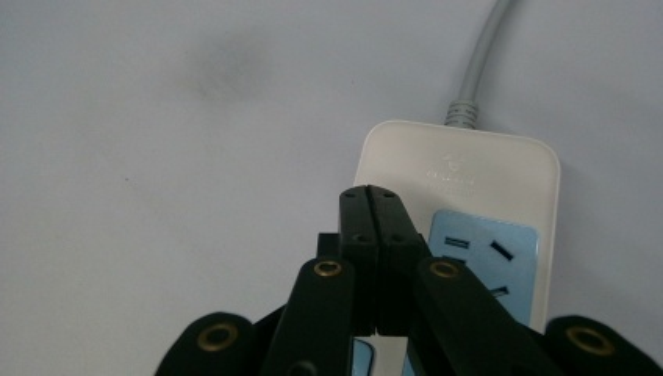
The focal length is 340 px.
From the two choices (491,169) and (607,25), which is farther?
(607,25)

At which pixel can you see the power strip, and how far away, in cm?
[460, 168], 12.2 cm

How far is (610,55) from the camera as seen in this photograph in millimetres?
150

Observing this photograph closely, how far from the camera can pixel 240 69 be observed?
0.641ft

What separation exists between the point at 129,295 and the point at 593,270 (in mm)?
207

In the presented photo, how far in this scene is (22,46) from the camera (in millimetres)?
250

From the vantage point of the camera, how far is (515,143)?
0.397 ft

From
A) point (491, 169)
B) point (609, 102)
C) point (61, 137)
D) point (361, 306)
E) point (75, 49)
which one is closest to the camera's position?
point (361, 306)

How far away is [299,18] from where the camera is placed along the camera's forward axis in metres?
0.196

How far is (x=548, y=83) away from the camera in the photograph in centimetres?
15.3

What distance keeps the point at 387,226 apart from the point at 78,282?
0.593 feet

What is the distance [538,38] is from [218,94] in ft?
0.549

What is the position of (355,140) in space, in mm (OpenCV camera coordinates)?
(12, -23, 166)

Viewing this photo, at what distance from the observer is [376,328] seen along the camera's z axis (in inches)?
3.11

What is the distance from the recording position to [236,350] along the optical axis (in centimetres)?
5.2

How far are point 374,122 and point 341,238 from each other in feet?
0.329

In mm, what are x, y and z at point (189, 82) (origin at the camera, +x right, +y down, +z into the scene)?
(-84, -62, 201)

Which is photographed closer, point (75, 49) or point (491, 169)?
point (491, 169)
